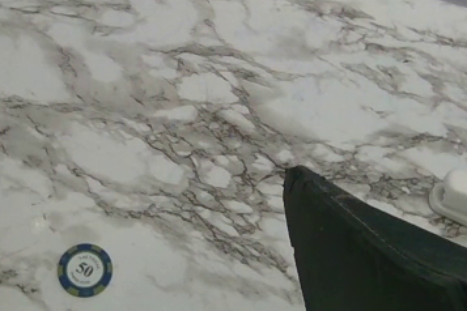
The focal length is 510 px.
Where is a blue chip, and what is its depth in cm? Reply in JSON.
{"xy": [84, 268], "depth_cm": 37.5}
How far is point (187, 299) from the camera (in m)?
0.371
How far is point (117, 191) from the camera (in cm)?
41.7
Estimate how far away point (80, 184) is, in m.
0.416
